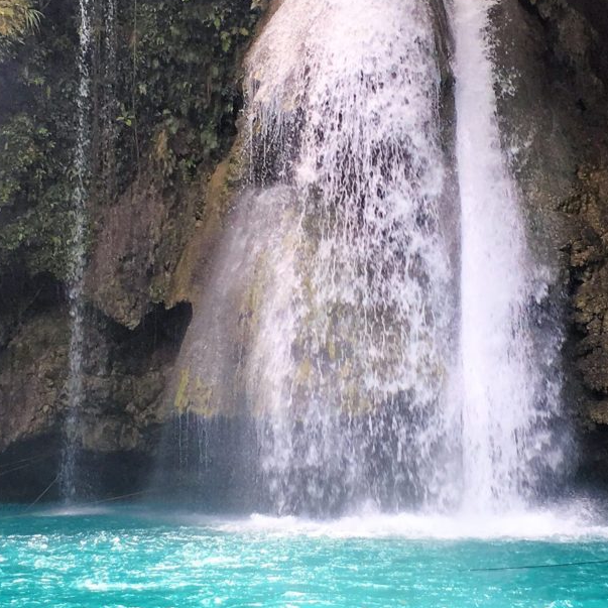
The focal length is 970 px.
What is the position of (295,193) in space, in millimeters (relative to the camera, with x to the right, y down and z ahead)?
(-98, -1357, 11803)

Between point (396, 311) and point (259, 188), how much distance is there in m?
2.51

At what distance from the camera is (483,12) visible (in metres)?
12.6

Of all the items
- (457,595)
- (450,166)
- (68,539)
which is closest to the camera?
(457,595)

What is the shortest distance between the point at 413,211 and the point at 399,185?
1.21ft

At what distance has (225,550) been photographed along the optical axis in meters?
8.68

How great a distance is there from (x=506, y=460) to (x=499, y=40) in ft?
17.7

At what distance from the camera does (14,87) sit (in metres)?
12.5

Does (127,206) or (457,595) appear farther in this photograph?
(127,206)

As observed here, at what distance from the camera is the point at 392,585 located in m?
7.07

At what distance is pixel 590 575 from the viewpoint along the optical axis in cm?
744

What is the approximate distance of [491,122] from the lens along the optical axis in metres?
12.0

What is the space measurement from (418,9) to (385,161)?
236 cm

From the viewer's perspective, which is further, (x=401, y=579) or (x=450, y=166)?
(x=450, y=166)

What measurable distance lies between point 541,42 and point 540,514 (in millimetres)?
5994

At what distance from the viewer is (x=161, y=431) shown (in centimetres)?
1235

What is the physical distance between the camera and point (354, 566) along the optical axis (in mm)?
7799

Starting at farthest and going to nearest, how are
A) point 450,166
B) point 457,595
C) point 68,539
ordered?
point 450,166, point 68,539, point 457,595

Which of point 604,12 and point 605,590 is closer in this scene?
point 605,590

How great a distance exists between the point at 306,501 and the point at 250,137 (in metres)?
4.62

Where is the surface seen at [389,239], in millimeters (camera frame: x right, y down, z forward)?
(1009, -760, 11351)

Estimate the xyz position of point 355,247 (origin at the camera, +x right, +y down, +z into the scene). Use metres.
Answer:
(0.60, -0.66, 11.32)

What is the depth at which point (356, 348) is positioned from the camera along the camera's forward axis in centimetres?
1082
